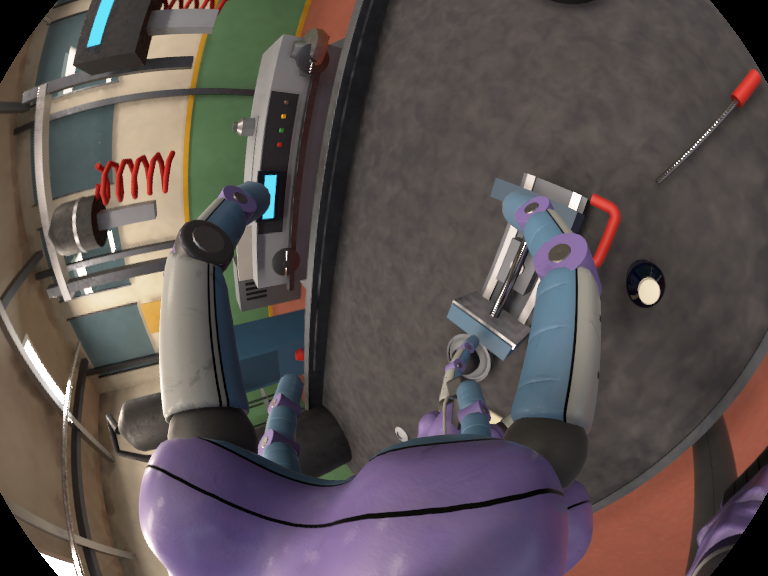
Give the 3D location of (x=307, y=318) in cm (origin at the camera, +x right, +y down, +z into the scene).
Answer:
(-33.6, 13.4, 111.3)

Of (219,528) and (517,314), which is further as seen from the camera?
(517,314)

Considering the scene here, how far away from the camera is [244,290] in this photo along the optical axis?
10.446 feet

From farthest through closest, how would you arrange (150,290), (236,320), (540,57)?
(236,320), (150,290), (540,57)

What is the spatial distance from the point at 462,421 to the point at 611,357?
0.40 m

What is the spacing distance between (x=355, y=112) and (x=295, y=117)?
1.48 meters

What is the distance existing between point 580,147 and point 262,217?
223.4cm

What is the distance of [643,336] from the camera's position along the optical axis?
0.948 feet

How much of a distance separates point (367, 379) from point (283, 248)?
5.892 feet

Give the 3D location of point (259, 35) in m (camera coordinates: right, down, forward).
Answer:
(-1.972, -3.999, 2.418)

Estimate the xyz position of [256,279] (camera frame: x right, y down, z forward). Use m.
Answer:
(-1.267, -0.084, 2.396)

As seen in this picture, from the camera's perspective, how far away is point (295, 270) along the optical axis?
2.41 m

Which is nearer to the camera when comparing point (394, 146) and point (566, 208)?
point (566, 208)

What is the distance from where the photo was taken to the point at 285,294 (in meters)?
3.66

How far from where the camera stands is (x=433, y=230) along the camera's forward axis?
628 mm

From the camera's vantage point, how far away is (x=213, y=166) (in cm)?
329.9

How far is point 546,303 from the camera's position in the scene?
2.59 inches

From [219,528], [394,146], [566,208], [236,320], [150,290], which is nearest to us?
[219,528]

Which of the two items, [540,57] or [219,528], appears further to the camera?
[540,57]

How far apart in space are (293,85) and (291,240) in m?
1.40

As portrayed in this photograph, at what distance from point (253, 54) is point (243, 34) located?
0.43m

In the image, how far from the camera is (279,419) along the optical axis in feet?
0.51

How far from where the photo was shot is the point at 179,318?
2.05 inches
